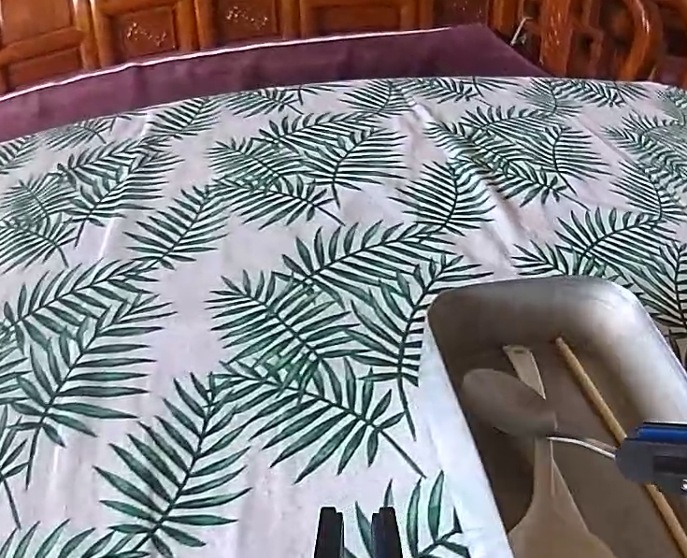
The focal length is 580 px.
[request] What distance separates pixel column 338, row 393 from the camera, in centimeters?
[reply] 30.0 centimeters
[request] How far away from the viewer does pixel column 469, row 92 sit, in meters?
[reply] 0.634 meters
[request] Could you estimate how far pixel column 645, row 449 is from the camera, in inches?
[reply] 7.3 inches
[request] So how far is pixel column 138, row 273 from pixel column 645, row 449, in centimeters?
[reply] 32.7 centimeters
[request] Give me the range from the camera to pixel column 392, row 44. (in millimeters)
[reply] 1113 millimeters
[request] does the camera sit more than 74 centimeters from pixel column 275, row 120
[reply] no
